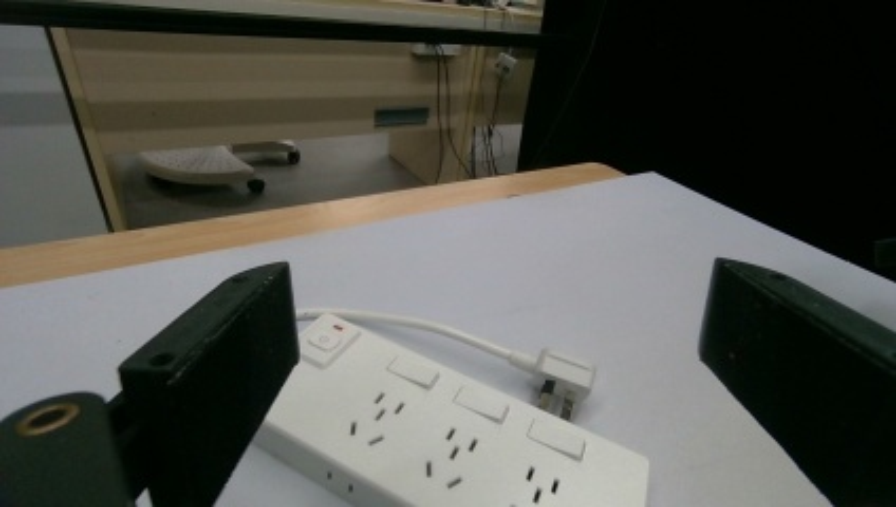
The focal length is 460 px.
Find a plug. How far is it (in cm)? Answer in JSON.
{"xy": [565, 374], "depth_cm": 27.7}
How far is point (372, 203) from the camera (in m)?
0.544
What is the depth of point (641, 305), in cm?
40.2
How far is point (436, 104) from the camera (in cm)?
162.2
